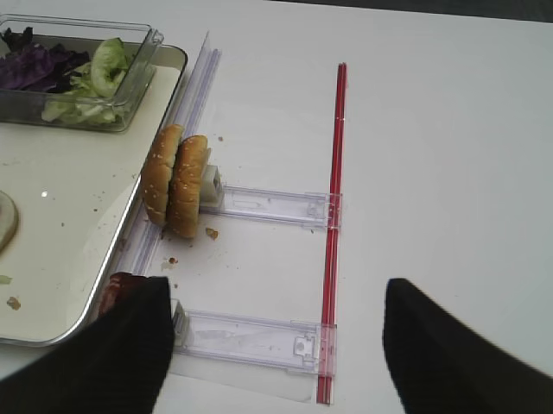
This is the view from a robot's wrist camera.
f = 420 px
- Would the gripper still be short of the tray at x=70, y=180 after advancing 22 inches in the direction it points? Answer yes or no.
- No
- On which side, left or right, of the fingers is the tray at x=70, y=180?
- That's left.
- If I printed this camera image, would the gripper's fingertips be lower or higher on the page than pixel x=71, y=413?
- The gripper's fingertips are higher in the camera image.
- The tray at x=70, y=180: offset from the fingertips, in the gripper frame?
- Move 8.0 inches to the left, 2.7 inches down and 11.7 inches forward.
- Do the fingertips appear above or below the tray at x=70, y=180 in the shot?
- In the shot, the fingertips are below the tray at x=70, y=180.
